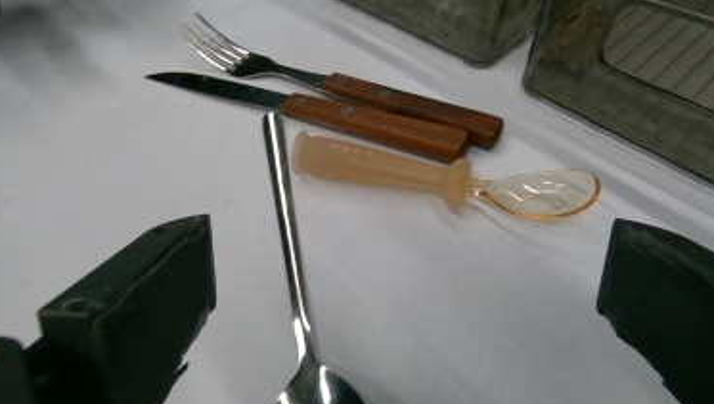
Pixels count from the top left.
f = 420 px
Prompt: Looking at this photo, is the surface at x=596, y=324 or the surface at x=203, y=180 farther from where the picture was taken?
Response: the surface at x=203, y=180

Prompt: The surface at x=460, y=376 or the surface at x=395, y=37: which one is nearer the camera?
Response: the surface at x=460, y=376

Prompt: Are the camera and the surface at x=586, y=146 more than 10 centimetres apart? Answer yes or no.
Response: yes

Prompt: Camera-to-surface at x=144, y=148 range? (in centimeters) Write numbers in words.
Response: twenty-two centimetres

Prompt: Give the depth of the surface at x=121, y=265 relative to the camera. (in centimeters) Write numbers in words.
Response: seven centimetres

